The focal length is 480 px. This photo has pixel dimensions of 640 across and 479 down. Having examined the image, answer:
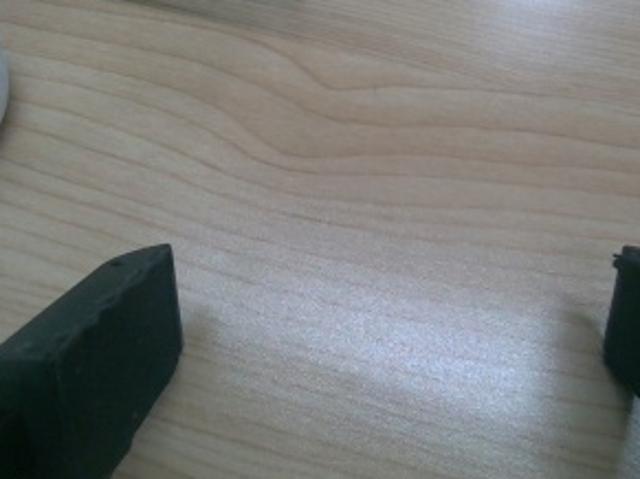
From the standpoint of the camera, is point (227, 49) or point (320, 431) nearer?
point (320, 431)

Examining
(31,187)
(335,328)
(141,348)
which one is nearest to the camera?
(141,348)

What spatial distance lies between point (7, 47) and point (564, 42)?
6.47 inches

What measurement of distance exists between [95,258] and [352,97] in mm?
76

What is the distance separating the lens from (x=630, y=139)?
119 mm

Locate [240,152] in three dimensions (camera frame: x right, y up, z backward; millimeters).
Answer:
(-20, 22, -124)

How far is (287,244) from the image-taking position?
11.1 centimetres

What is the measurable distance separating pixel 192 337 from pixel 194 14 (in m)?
0.103

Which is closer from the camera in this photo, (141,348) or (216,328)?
(141,348)

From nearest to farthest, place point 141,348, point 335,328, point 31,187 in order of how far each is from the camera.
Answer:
point 141,348 → point 335,328 → point 31,187

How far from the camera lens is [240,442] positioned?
3.61 inches

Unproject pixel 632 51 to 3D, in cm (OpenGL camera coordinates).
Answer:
(9.1, 5.5, -13.3)

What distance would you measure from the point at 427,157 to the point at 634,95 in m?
0.063

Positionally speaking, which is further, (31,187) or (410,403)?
(31,187)

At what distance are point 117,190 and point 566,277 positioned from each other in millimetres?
108

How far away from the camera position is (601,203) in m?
0.111

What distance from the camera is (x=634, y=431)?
3.45 inches

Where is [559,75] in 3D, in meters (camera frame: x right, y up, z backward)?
(0.068, 0.046, -0.130)

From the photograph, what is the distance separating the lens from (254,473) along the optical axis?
0.089 meters

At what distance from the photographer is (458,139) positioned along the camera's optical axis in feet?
0.400

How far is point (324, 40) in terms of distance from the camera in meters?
0.141

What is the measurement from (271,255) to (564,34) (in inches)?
4.34

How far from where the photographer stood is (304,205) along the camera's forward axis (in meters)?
0.115
